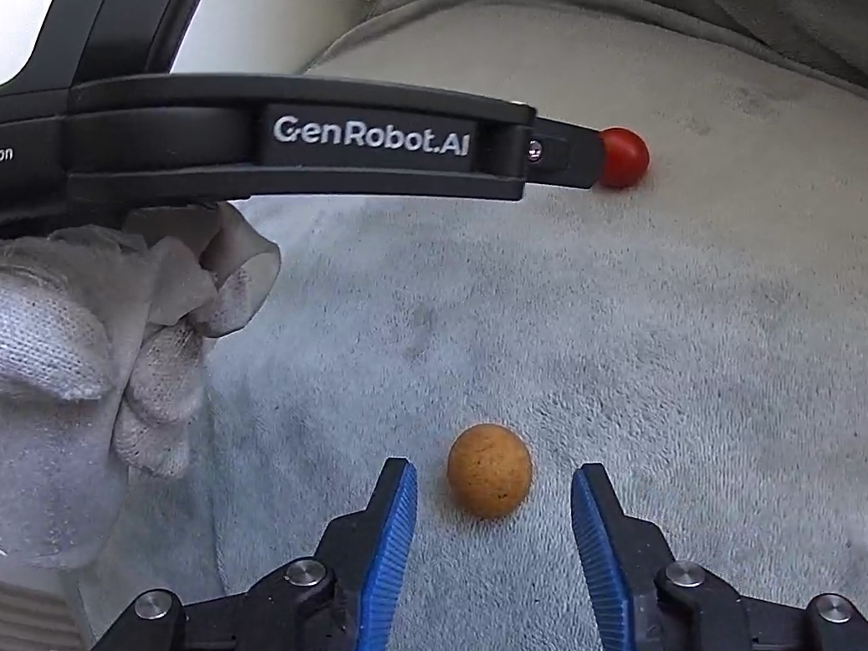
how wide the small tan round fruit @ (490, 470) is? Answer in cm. About 2.5cm
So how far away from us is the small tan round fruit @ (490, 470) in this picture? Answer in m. About 0.142m
